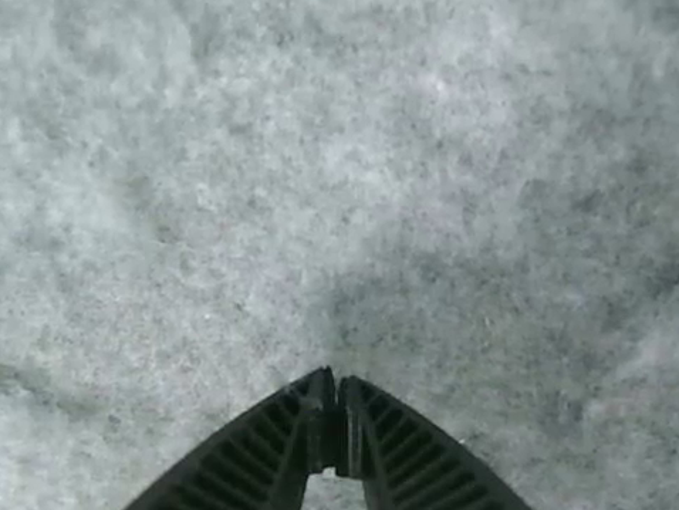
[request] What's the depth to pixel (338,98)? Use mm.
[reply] ~127 mm.
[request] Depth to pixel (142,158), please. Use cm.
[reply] ~13.1 cm.
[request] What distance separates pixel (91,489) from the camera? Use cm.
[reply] ~13.5 cm.
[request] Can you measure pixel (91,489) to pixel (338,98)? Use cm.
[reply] ~9.5 cm.
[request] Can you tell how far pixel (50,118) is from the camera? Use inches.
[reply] ~5.2 in.
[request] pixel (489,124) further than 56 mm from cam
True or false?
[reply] True.
